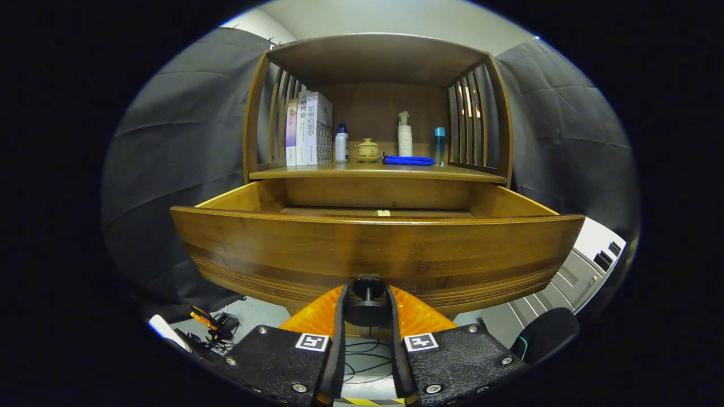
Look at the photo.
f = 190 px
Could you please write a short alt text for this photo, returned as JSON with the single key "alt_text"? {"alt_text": "A robot gripper in front of a wooden cabinet with its drawer pulled open and assorted items on the shelf above"}
depth of the blue tube @ [439, 144]
Measure in centimetres. 51.9 centimetres from the camera.
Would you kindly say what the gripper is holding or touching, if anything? The gripper's fingers are around the dark round knob on the front of the drawer.
please estimate depth for the dark drawer knob @ [369, 282]
Measure in centimetres. Roughly 13.9 centimetres from the viewpoint.
Depth estimate for the pump bottle @ [404, 135], please. Measure in centimetres. About 52.4 centimetres from the camera.
Depth estimate for the wooden drawer @ [373, 249], please. Measure in centimetres. About 13.8 centimetres.
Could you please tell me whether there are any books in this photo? Yes, there are.
